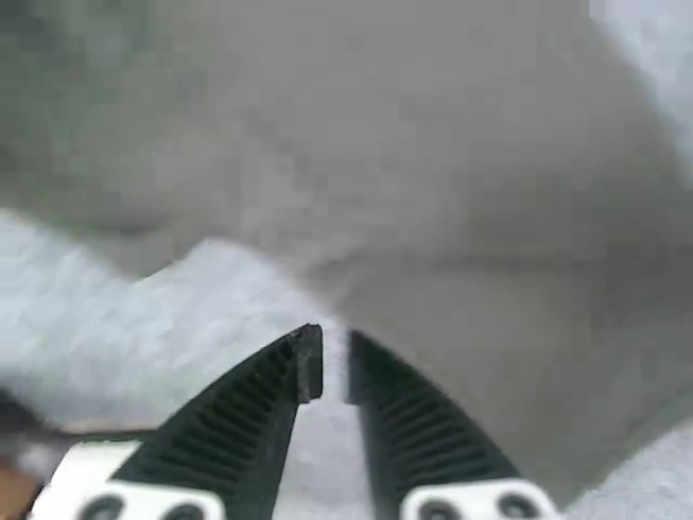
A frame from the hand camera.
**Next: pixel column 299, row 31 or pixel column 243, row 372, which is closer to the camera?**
Pixel column 243, row 372.

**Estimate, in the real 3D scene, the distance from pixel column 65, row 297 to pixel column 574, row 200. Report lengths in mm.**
222 mm.

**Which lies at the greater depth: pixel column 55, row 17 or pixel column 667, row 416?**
Pixel column 667, row 416.

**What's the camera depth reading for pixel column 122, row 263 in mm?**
212 mm.

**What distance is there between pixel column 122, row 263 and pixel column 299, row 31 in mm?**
122 mm.

